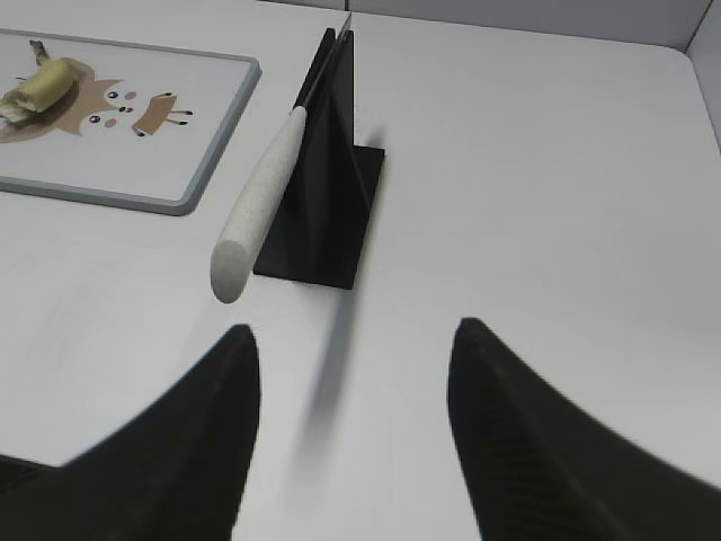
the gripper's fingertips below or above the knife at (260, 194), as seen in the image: below
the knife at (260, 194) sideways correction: left by 1.8 inches
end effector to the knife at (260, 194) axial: 6.5 inches
